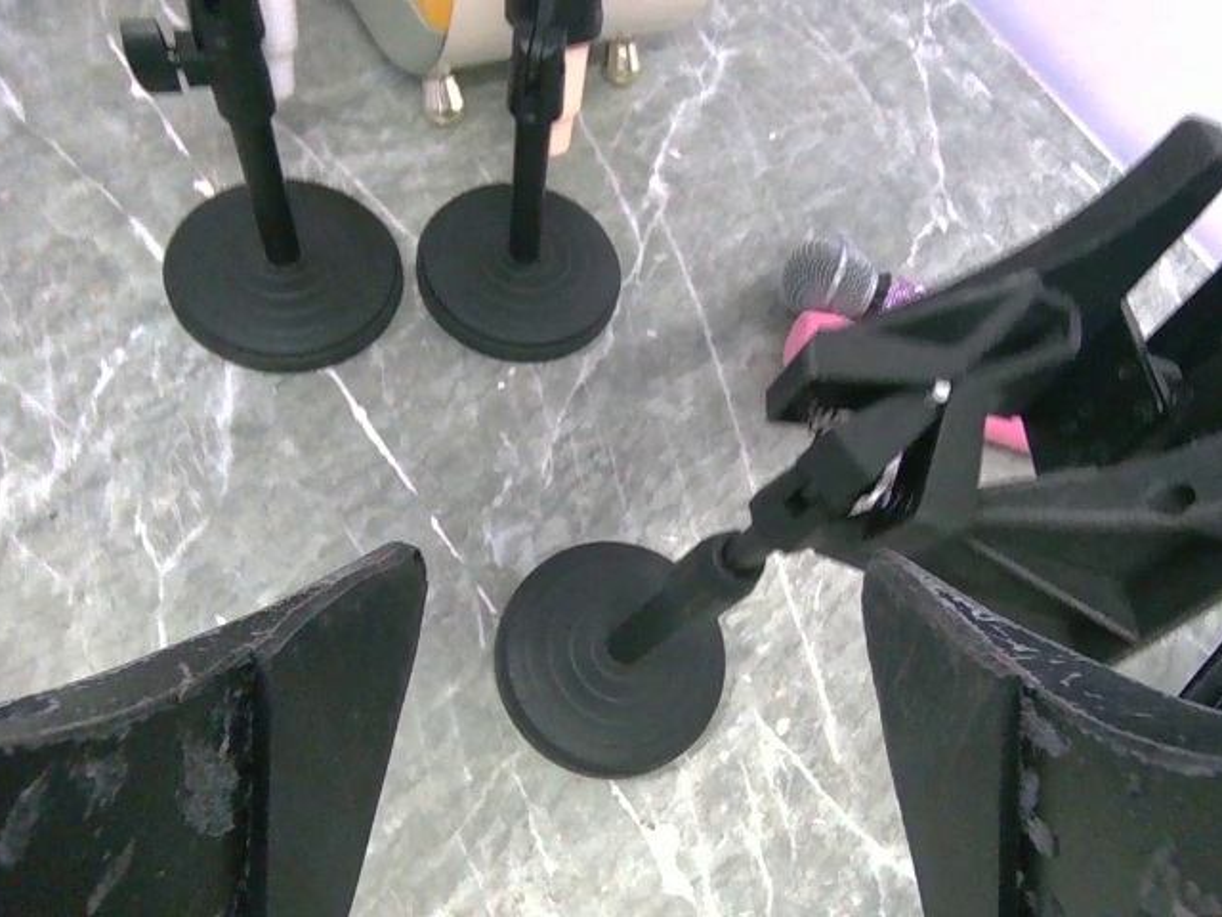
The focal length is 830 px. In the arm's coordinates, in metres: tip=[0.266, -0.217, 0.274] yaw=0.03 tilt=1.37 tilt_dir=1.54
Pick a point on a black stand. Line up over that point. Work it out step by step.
Black stand: at (281, 272)
Where the gripper would land: (511, 751)
Error right in the picture ≈ -0.139 m
Error up in the picture ≈ 0.216 m
Picture right, in the arm's axes = (cos(yaw), sin(yaw)) = (cos(0.03), sin(0.03)) = (1.000, 0.030)
Picture up, in the arm's axes = (-sin(yaw), cos(yaw)) = (-0.030, 1.000)
Move = error right · picture right + error up · picture up = -0.139 · (1.000, 0.030) + 0.216 · (-0.030, 1.000) = (-0.145, 0.212) m
Target = tip + move = (0.266, -0.217) + (-0.145, 0.212) = (0.121, -0.005) m
Length of the move = √((-0.145)² + 0.212²) = 0.257 m
Lined up to begin with (within 0.02 m)? 0.257 ≥ 0.02, so no
